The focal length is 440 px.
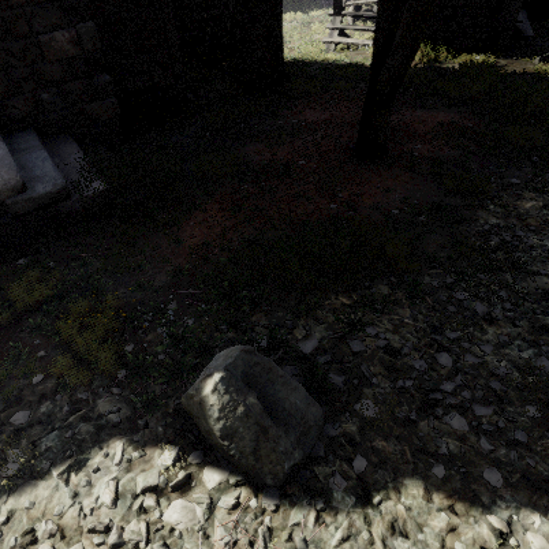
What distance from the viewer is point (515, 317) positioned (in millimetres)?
4731

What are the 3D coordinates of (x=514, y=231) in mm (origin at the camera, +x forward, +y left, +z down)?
(5942, -3178, -581)

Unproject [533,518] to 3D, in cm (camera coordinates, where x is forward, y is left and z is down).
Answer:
(322, -183, 173)

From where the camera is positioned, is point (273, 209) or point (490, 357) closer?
point (490, 357)

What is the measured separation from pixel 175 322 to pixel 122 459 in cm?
161

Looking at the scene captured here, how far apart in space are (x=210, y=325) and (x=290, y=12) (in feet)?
61.0

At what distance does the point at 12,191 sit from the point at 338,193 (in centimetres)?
470

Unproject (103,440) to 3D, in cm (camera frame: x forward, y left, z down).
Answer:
(380, 151, 145)

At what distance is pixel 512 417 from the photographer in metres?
3.84

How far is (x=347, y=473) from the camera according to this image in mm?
3503

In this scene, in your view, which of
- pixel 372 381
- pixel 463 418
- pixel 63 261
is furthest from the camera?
pixel 63 261

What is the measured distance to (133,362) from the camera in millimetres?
4393

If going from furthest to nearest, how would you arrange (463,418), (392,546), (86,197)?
(86,197)
(463,418)
(392,546)

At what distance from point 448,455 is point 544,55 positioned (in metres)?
11.8

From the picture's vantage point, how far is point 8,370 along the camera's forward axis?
4414mm

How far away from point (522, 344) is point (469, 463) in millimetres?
1524

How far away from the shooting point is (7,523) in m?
3.29

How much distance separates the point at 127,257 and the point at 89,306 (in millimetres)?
1062

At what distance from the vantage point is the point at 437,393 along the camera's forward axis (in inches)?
157

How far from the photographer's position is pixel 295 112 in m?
9.79

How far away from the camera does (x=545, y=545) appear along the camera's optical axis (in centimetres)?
307

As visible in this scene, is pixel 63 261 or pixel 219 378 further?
pixel 63 261

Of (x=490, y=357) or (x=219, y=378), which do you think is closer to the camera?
(x=219, y=378)
